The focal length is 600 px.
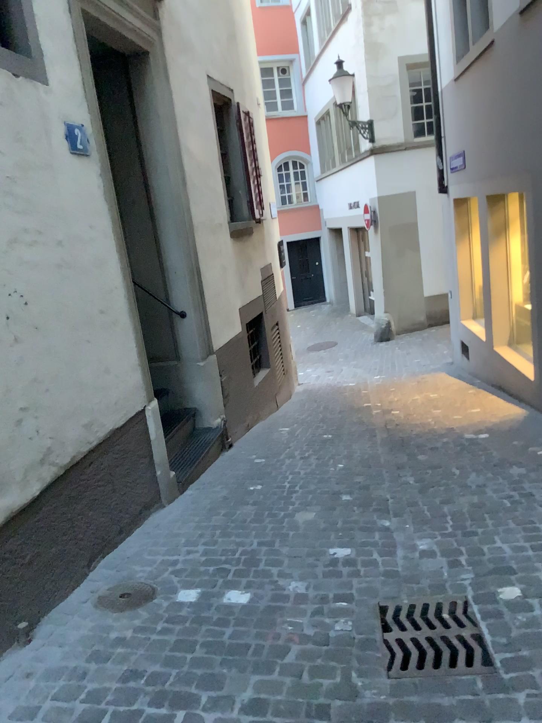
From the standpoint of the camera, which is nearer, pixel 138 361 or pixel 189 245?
pixel 138 361

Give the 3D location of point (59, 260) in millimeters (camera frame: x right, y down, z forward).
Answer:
(-1021, -455, 2912)

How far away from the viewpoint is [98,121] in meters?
3.50

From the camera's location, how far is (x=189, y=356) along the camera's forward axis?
495 centimetres

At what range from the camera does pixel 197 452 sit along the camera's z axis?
185 inches

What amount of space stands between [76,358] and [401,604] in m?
1.88

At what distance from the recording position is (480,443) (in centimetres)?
457

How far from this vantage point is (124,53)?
4289 millimetres

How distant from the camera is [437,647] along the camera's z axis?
2.17 m

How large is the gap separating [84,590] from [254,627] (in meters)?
0.87

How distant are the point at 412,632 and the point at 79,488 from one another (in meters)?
1.65

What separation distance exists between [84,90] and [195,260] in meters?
1.85

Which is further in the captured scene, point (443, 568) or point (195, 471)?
point (195, 471)

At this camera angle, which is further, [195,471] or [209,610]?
[195,471]

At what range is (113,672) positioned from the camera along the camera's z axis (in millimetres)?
2145

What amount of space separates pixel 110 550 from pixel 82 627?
704 mm

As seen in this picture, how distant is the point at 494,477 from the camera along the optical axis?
3.85 m

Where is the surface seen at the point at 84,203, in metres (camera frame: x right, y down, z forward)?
(-1.00, -0.81, 3.23)

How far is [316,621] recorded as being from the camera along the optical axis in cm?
240

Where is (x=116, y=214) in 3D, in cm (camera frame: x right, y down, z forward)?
(-94, -85, 366)

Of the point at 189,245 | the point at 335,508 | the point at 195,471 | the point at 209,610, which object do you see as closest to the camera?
the point at 209,610

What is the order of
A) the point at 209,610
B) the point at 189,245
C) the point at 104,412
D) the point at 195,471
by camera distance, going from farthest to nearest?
the point at 189,245 > the point at 195,471 > the point at 104,412 > the point at 209,610

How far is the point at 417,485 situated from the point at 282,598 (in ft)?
5.27
